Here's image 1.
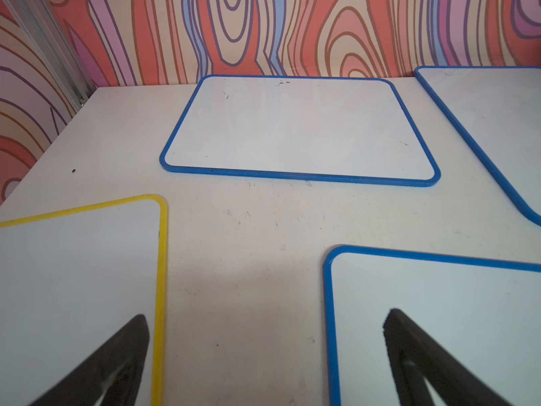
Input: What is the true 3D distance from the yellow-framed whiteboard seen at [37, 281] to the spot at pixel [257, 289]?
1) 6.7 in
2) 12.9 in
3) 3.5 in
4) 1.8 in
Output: 1
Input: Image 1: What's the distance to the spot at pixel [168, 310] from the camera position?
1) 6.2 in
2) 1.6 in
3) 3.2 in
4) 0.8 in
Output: 1
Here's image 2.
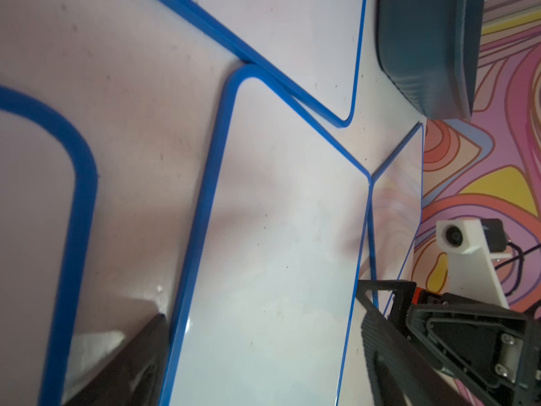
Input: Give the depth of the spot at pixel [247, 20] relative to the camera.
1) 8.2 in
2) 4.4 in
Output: 2
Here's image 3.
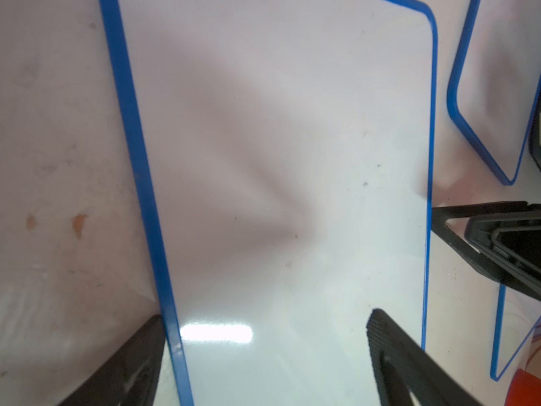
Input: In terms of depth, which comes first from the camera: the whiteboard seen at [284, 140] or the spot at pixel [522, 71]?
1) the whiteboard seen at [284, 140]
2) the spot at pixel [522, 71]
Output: 1
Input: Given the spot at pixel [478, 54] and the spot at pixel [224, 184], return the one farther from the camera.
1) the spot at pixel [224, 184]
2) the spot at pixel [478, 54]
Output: 2
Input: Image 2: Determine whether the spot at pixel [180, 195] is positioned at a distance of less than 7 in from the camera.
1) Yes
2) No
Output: 1
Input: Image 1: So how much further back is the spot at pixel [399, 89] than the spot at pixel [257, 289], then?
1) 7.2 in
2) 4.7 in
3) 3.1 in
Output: 1
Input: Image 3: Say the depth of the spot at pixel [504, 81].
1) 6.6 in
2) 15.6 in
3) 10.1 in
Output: 3
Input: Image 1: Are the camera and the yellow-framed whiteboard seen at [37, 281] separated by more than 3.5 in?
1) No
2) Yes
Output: 2
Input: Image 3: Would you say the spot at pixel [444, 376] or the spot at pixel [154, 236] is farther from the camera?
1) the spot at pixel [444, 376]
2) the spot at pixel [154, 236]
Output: 2
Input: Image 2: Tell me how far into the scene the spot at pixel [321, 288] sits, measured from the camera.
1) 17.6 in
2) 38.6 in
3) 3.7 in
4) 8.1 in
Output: 4
